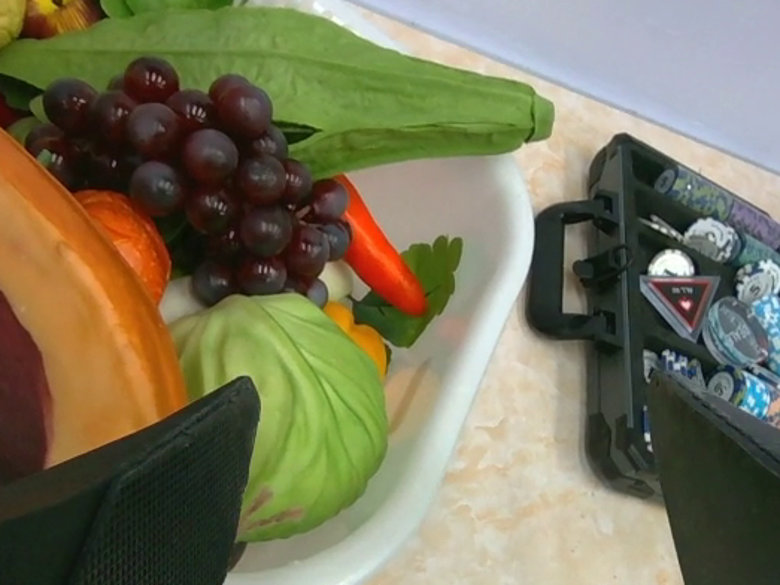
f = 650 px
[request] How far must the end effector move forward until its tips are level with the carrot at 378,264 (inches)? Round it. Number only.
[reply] 7
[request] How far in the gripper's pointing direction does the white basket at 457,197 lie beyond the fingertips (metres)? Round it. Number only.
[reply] 0.19
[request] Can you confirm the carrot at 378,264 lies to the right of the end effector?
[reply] no
